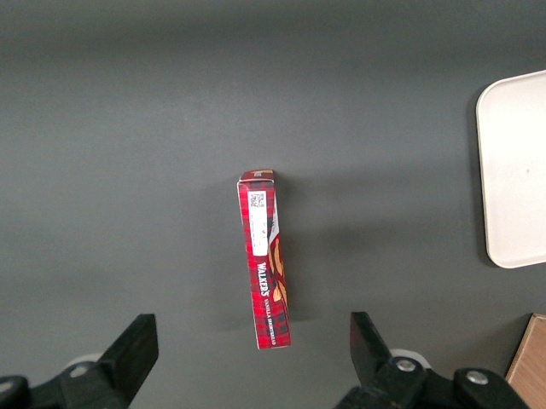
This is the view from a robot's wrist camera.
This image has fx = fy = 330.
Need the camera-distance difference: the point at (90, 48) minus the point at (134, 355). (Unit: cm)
30.4
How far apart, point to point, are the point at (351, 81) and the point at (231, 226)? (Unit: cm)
25.7
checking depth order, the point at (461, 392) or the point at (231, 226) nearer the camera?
point at (461, 392)
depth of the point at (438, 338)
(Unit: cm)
51.8
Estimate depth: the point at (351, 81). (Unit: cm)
43.6
